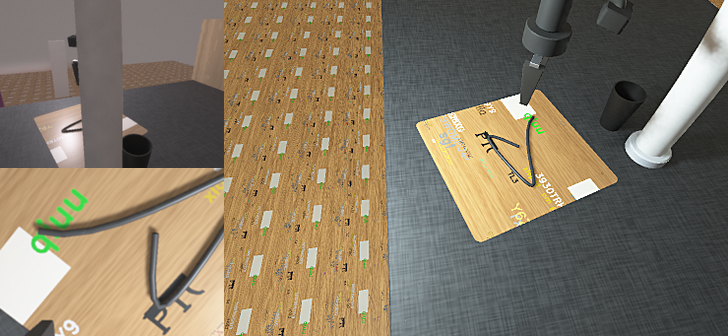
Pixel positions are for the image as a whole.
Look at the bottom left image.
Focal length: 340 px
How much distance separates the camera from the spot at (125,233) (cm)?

28.8 centimetres.

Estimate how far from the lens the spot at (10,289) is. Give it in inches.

12.4 inches.

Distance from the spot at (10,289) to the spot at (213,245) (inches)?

7.2 inches.

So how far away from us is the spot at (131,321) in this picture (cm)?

31.0 centimetres.

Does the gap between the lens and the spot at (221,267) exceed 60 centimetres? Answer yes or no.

No.

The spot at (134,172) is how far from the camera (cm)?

27.3 centimetres.

